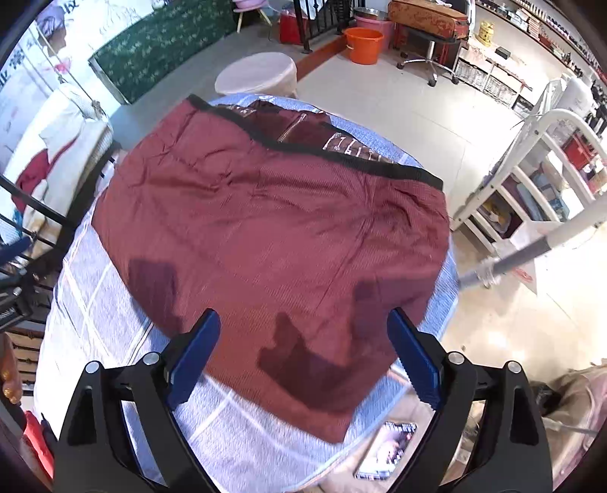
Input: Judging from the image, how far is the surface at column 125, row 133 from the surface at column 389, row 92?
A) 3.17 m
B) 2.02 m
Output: B)
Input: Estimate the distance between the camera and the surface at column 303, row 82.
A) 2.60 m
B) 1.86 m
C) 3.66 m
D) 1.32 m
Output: D)
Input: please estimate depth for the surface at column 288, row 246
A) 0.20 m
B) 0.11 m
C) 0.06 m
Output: A)
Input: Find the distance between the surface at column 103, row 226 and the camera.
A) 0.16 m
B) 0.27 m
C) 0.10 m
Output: B)
